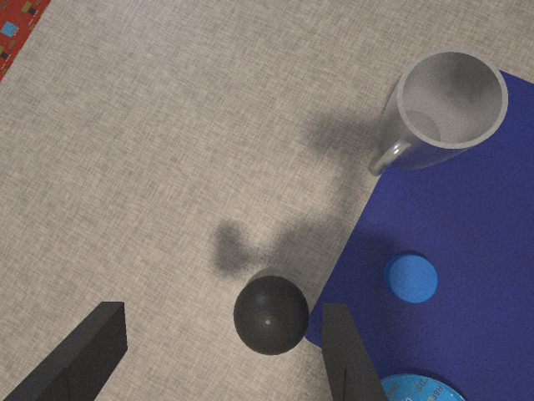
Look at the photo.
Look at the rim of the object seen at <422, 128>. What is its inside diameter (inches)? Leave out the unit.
3
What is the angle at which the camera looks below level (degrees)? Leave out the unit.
81
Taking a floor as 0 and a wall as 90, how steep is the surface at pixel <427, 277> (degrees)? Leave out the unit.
0
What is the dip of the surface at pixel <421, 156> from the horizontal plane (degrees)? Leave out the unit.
88
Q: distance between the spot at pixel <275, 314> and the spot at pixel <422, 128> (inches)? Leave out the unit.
9
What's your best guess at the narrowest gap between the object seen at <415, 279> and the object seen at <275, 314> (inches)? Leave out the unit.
3
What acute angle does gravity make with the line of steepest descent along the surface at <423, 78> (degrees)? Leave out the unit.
2
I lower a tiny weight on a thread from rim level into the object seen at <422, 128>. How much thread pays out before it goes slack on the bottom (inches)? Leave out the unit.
4
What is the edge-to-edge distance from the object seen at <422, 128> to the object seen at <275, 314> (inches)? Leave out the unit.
5
